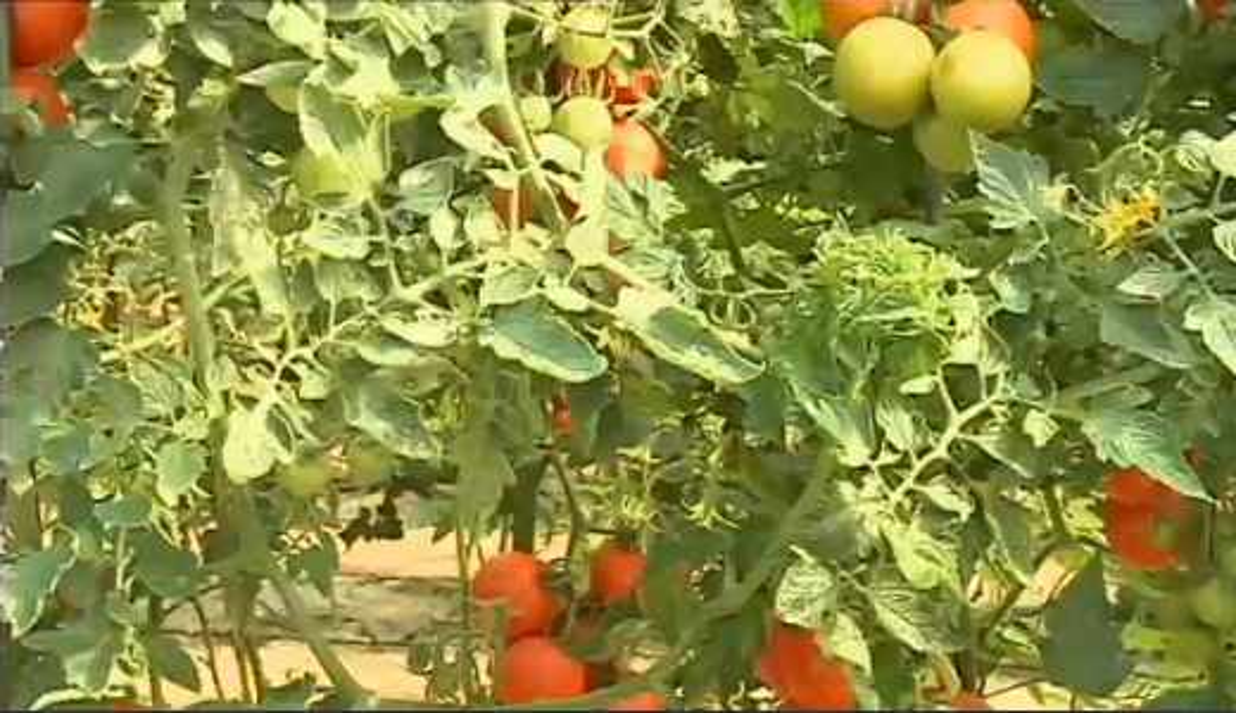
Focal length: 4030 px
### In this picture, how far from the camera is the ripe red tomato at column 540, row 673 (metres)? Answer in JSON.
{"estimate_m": 2.57}

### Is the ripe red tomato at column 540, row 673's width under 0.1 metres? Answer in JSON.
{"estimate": true}

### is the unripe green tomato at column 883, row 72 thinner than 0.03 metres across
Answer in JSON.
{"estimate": false}

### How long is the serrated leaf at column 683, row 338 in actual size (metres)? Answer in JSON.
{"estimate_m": 0.10}

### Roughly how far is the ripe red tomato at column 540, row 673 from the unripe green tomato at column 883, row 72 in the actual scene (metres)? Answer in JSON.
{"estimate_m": 0.47}

